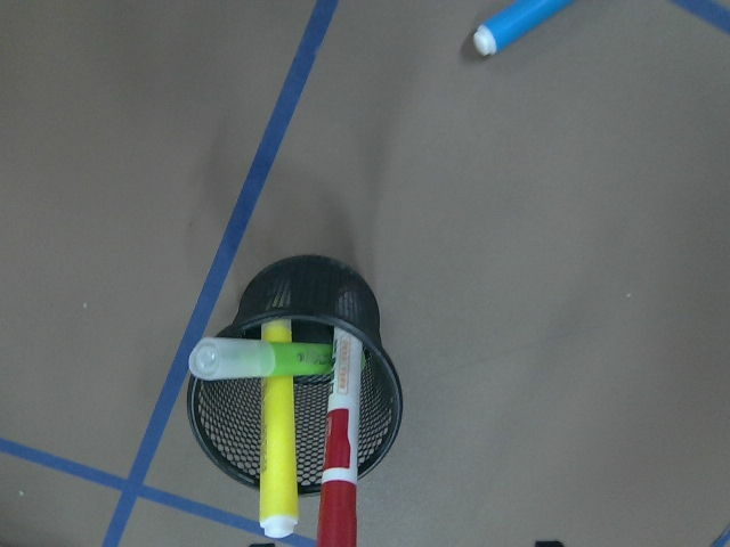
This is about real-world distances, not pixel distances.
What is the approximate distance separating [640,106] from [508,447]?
21.8 centimetres

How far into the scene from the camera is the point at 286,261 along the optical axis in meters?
0.29

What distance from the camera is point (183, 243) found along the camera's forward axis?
0.967ft

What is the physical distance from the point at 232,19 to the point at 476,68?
0.13m

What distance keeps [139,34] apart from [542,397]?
30.6 cm

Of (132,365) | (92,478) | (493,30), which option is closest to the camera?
(493,30)

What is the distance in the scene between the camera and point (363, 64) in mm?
271

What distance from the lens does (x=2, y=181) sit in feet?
0.92

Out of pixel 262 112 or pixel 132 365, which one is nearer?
pixel 262 112

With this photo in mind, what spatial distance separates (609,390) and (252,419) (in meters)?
0.22

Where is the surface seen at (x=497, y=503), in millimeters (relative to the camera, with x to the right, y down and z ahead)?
(89, 153, 355)

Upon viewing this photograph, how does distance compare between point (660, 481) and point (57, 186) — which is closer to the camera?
point (57, 186)

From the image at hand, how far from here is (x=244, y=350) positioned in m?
0.21

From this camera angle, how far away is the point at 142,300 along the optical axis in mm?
303

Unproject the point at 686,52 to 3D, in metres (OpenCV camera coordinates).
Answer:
(0.169, -0.117, 0.276)

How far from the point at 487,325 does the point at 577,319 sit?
5.5 centimetres

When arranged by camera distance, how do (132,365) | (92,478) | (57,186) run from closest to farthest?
(57,186), (132,365), (92,478)

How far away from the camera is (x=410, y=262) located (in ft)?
1.00

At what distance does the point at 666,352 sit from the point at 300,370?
23.3 cm

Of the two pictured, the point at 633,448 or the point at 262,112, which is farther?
the point at 633,448

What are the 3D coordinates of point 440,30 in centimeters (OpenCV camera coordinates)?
(3.9, -12.5, 26.8)

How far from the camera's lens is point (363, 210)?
0.29 metres

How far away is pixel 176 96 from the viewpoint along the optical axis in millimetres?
272
